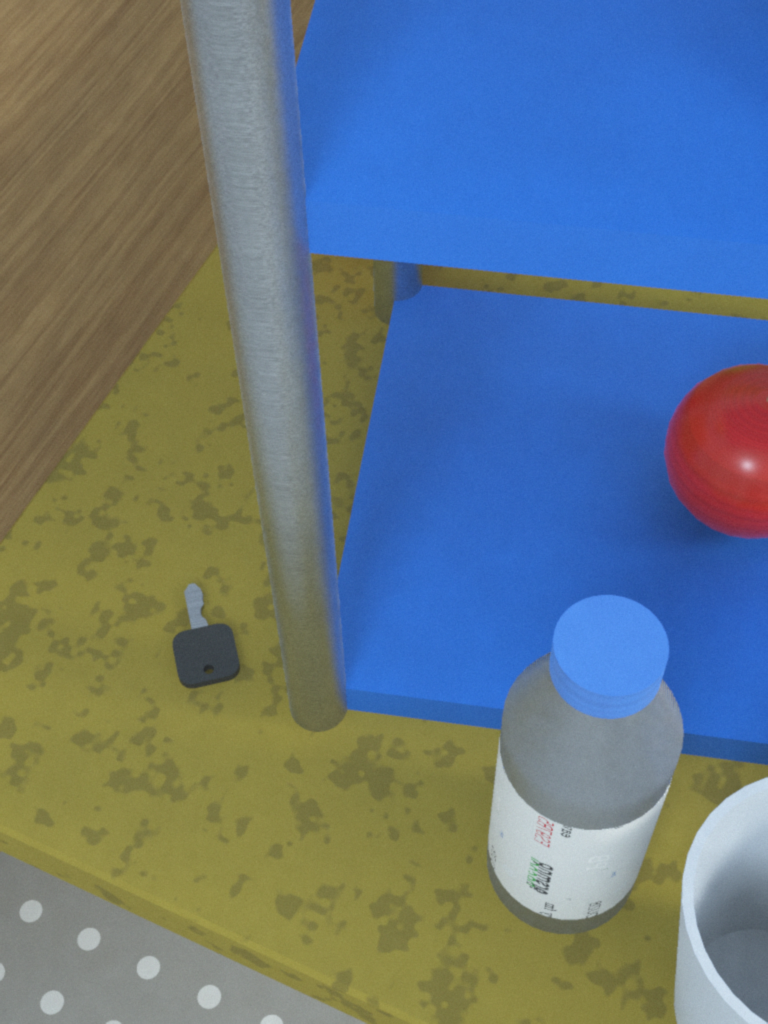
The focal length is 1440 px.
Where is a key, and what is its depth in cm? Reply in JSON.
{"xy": [204, 647], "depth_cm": 54.8}
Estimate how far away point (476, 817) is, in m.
0.511
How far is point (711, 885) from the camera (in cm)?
44.1
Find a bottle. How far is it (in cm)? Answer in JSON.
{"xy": [583, 767], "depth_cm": 39.2}
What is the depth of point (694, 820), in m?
0.509
